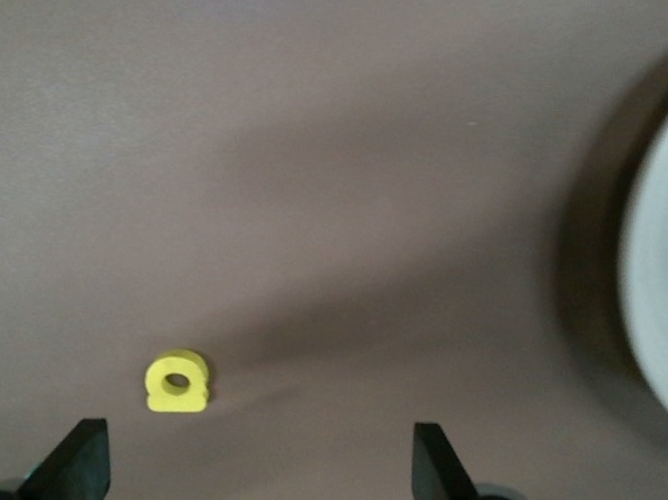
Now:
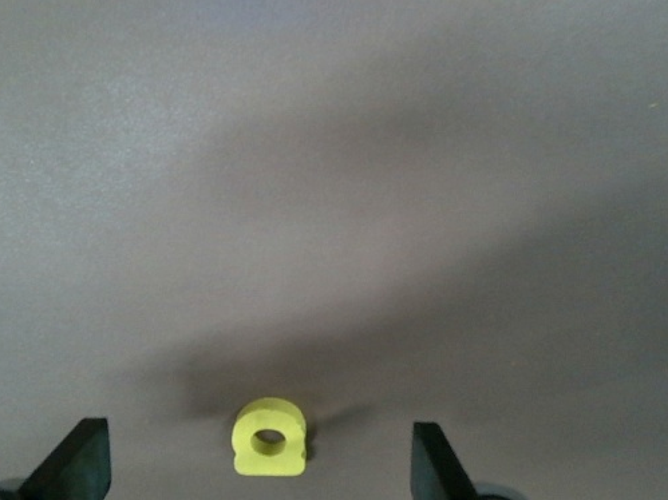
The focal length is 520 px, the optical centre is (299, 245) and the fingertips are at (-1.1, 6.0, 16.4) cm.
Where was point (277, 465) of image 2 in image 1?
[183, 404]
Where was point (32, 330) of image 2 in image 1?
[3, 310]
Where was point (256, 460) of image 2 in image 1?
[165, 399]
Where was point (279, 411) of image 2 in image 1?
[185, 359]
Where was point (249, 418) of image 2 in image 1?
[160, 364]
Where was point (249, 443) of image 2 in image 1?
[160, 384]
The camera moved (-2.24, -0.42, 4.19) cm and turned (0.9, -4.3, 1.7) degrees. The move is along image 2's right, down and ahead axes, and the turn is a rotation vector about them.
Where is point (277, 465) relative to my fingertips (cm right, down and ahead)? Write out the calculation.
Match in image 1: (183, 404)
Lens distortion: small
With the camera's turn undone = (183, 404) rotated by (-0.9, 4.3, -1.7) degrees = (228, 414)
Shift in y = 414 - 465 = -51 px
Pixels from centre = 414 - 245 = 169 px
Depth = (focal length × move down - pixels from centre × move ahead) / shift = (520 × (-0.42) - 169 × 4.19) / (-51) = (-218.4 - 708.11) / (-51) = -926.51 / (-51) = 18.2 cm
Right of the camera = (x - centre x) × depth / focal length = (277 - 299) × 18.2 / 520 = -0.8 cm
Down from the camera = (y - centre y) × depth / focal length = (465 - 245) × 18.2 / 520 = 7.7 cm
Offset = (right, down, depth) - fingertips = (-0.8, 7.7, 18.2) - (-1.1, 6.0, 16.4) = (0.3, 1.7, 1.8) cm
Between the fingers? no
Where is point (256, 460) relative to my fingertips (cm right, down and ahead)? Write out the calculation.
Match in image 1: (165, 399)
Lens distortion: small
With the camera's turn undone = (165, 399) rotated by (-0.9, 4.3, -1.7) degrees = (210, 409)
Shift in y = 409 - 460 = -51 px
Pixels from centre = 409 - 245 = 164 px
Depth = (focal length × move down - pixels from centre × move ahead) / shift = (520 × (-0.42) - 164 × 4.19) / (-51) = (-218.4 - 687.16) / (-51) = -905.56 / (-51) = 17.8 cm
Right of the camera = (x - centre x) × depth / focal length = (256 - 299) × 17.8 / 520 = -1.5 cm
Down from the camera = (y - centre y) × depth / focal length = (460 - 245) × 17.8 / 520 = 7.4 cm
Offset = (right, down, depth) - fingertips = (-1.5, 7.4, 17.8) - (-1.1, 6.0, 16.4) = (-0.4, 1.4, 1.4) cm
Between the fingers? maybe
